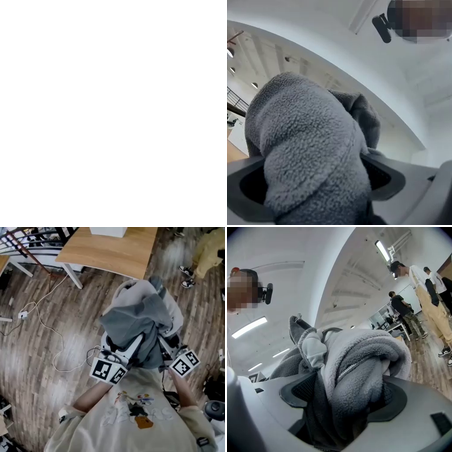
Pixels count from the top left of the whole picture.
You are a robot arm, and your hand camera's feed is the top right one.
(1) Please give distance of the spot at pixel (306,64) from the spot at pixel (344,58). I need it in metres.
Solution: 2.468 m
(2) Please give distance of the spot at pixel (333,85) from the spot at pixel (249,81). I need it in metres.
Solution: 6.392 m
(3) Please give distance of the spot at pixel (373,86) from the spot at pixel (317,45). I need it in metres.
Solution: 0.995 m
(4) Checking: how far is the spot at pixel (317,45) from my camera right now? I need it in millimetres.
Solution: 1088 mm
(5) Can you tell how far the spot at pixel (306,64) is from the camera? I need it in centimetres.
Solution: 304.3 cm
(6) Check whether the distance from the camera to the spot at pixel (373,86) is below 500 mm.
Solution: no
